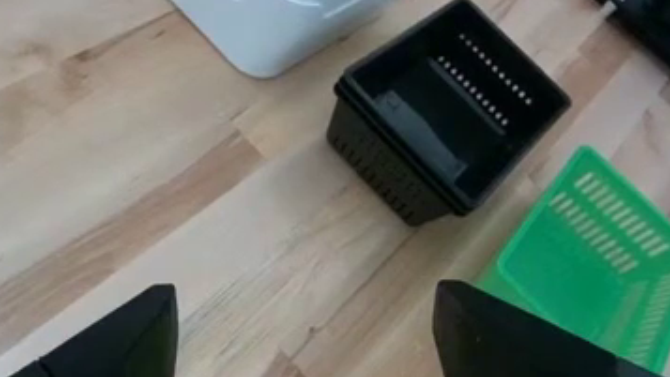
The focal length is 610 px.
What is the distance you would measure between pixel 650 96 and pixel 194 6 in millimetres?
478

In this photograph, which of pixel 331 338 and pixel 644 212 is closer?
pixel 331 338

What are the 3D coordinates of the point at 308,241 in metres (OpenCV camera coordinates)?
(-0.018, 0.033, 0.386)

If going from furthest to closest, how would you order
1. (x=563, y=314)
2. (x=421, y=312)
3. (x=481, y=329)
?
(x=563, y=314), (x=421, y=312), (x=481, y=329)

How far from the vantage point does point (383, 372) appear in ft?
1.196

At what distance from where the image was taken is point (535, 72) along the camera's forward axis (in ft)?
1.557

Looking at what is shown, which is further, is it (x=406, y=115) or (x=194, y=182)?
(x=406, y=115)

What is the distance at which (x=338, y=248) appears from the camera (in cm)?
39.4

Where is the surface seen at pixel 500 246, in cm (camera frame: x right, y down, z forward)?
(11.7, 4.3, 46.0)

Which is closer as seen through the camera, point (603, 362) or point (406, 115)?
point (603, 362)

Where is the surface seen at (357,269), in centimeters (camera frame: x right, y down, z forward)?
(1.3, 5.2, 39.2)

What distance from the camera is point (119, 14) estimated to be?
40.7 cm

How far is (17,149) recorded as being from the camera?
1.068 feet

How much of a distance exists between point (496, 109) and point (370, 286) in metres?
0.195

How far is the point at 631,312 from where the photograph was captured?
1.485 feet

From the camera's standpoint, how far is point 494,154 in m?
0.480

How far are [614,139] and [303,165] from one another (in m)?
0.328

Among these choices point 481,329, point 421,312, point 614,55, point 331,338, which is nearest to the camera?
point 481,329

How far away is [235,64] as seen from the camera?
427mm

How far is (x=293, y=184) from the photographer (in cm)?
40.3

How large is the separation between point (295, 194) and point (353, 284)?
0.227ft

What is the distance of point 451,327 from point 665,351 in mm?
343
